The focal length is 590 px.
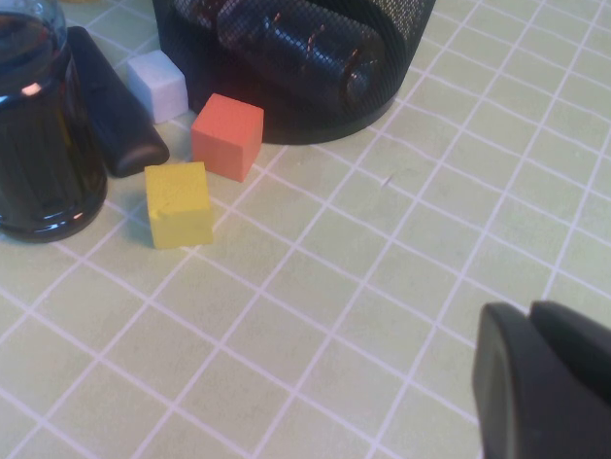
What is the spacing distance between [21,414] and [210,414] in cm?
9.3

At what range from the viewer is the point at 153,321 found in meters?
0.332

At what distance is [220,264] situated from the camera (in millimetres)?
357

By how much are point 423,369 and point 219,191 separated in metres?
0.172

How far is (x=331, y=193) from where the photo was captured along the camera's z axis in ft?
1.308

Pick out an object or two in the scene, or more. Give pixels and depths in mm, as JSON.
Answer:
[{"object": "yellow cube", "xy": [178, 201], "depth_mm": 338}, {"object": "green checked tablecloth", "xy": [384, 288], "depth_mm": 359}, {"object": "orange cube", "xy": [226, 136], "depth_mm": 374}]

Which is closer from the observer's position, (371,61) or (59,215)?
(59,215)

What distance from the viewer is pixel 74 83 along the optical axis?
1.014 feet

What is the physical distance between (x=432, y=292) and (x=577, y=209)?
0.433 feet

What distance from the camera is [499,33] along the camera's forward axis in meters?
0.520

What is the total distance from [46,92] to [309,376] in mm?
196

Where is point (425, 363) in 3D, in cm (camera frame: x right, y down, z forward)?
(6.8, 7.6, 33.3)

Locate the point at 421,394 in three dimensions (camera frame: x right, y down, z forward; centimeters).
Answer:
(6.3, 9.0, 32.2)

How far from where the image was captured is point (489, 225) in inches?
15.58

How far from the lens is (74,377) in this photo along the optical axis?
0.309m

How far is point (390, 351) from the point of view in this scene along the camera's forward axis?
335mm

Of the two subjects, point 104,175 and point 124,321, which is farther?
point 104,175

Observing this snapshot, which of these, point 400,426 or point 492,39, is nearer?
point 400,426
